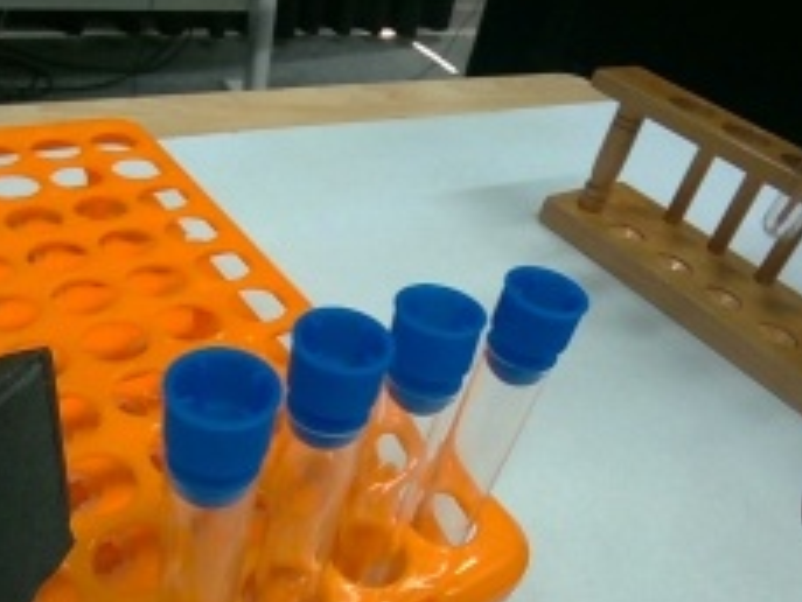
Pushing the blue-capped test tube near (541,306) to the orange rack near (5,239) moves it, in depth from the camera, farther
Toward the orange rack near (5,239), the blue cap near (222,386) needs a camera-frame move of 9.2 cm left, 4.0 cm up and 13.1 cm forward.
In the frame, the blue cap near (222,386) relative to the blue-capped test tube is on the left.
